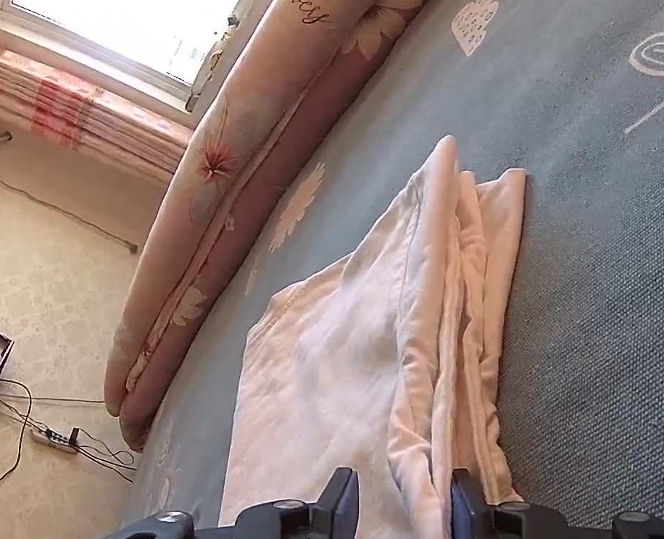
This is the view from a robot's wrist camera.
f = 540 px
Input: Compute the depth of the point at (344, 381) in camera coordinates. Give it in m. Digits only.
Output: 0.230
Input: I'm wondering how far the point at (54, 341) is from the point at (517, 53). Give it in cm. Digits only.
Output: 234.4
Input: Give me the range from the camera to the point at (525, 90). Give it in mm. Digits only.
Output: 282
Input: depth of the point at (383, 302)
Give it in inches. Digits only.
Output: 9.2
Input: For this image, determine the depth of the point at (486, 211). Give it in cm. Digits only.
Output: 24.2
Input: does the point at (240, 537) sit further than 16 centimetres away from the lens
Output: No.
